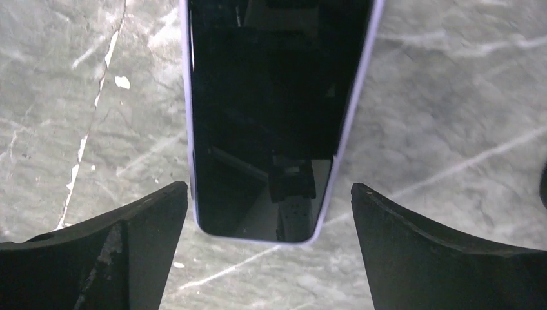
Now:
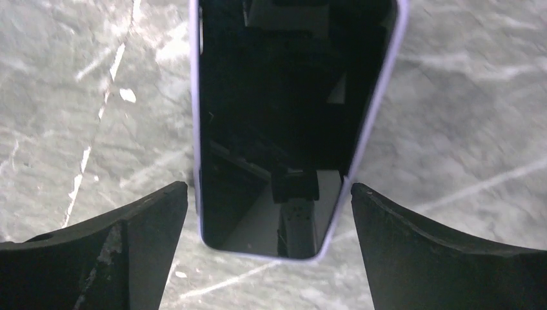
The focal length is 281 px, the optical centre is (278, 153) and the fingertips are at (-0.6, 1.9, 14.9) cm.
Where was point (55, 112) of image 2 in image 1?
[51, 101]
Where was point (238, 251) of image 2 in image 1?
[234, 236]
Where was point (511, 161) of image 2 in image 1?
[493, 138]
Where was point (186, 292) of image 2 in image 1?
[184, 284]
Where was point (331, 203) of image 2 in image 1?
[323, 184]
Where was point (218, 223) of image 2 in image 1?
[214, 207]
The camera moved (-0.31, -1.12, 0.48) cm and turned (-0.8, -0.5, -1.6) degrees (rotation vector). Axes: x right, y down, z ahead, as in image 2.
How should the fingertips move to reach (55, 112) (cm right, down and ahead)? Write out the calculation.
In image 1: (51, 101)
Lens distortion: small
With the camera's turn undone = (51, 101) rotated by (0.8, 0.5, 1.6) degrees = (56, 91)
Disparity in y = 91 − 112 = -21 px
Pixels from centre = 91 − 153 = -62 px
Depth = (focal length × move down − pixels from centre × move ahead) / disparity = (281 × (-1.12) − (-62) × 0.48) / (-21) = (-314.72 − (-29.76)) / (-21) = -284.96 / (-21) = 13.6 cm
Right of the camera ≈ -11.0 cm
Down from the camera ≈ -2.0 cm
From the fingertips = (right, down, depth) − fingertips = (-11.0, -2.0, 13.6) − (-0.6, 1.9, 14.9) = (-10.4, -3.9, -1.3) cm
Would the fingertips close on that exact spot? no
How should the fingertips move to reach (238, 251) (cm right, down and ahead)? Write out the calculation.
In image 1: (234, 236)
Lens distortion: small
With the camera's turn undone = (234, 236) rotated by (0.8, 0.5, 1.6) degrees = (234, 230)
Disparity in y = 230 − 251 = -21 px
Pixels from centre = 230 − 153 = 77 px
Depth = (focal length × move down − pixels from centre × move ahead) / disparity = (281 × (-1.12) − 77 × 0.48) / (-21) = (-314.72 − 36.96) / (-21) = -351.68 / (-21) = 16.7 cm
Right of the camera = (x − centre x) × depth / focal length = (238 − 278) × 16.7 / 281 = -2.4 cm
Down from the camera = (y − centre y) × depth / focal length = (251 − 153) × 16.7 / 281 = 5.8 cm
From the fingertips = (right, down, depth) − fingertips = (-2.4, 5.8, 16.7) − (-0.6, 1.9, 14.9) = (-1.8, 3.9, 1.8) cm
Would the fingertips close on that exact spot? no
